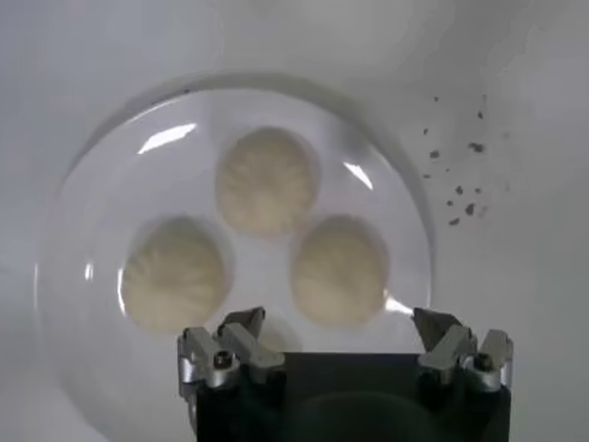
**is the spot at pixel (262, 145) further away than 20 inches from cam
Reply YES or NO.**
NO

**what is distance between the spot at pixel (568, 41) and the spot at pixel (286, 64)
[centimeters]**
About 25.4 centimeters, straight-line.

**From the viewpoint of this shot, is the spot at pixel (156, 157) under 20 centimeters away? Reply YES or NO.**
NO

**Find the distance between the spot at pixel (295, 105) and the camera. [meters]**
Roughly 0.318 meters from the viewpoint.

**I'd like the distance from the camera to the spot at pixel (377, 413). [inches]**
Around 5.0 inches.

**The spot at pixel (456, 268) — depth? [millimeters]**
The camera is 342 millimeters from the spot at pixel (456, 268).

